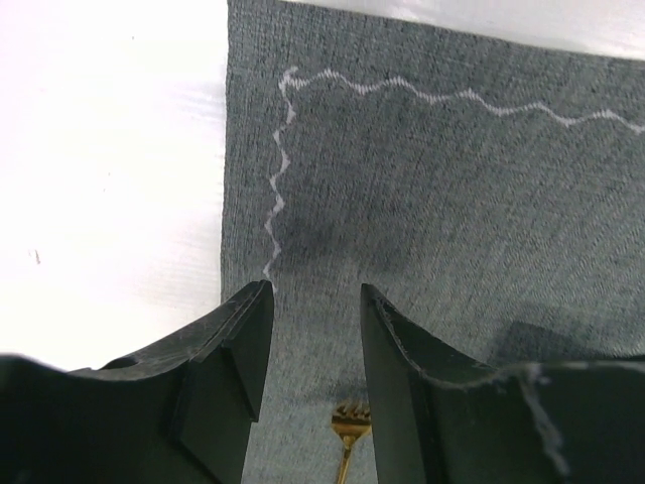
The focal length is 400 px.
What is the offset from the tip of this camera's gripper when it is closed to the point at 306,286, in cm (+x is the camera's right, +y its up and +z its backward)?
(-0.4, -0.1, -1.6)

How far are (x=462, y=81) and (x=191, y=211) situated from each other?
0.104 metres

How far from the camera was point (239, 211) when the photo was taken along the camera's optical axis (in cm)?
14.8

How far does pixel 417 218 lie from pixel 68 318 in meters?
0.165

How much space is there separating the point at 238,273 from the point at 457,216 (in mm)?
89

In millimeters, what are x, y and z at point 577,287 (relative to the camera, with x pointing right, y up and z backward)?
(104, -17, -161)

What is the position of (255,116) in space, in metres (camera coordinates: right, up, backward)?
(-0.023, 0.042, -0.129)

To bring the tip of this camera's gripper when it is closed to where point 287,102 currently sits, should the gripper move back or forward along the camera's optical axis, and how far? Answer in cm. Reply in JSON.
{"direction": "back", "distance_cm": 2.4}

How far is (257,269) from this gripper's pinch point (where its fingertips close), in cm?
2.8

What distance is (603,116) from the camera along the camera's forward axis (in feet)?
0.408

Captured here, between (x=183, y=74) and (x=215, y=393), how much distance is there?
0.098 m

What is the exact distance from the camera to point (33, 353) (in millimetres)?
197

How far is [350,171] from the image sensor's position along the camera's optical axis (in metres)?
0.138

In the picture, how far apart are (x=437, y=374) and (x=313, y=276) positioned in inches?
3.91

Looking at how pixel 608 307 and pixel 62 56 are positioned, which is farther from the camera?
pixel 608 307

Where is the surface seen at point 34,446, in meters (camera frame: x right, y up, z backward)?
(-0.027, -0.018, -0.036)

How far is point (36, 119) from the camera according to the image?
0.436 feet

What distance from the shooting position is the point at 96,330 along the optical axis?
0.185 meters

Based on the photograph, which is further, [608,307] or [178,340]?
[608,307]

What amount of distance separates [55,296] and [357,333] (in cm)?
13.7

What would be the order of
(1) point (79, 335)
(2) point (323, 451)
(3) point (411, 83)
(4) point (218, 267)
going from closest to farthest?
1. (3) point (411, 83)
2. (4) point (218, 267)
3. (1) point (79, 335)
4. (2) point (323, 451)

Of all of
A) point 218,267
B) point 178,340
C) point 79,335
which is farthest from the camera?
point 79,335

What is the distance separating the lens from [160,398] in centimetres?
5.3

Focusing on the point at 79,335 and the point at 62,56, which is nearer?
the point at 62,56

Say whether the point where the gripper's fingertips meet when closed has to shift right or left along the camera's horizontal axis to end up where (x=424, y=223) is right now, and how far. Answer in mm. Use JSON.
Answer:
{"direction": "right", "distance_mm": 41}

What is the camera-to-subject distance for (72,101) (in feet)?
0.424

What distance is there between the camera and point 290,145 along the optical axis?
13.3 cm
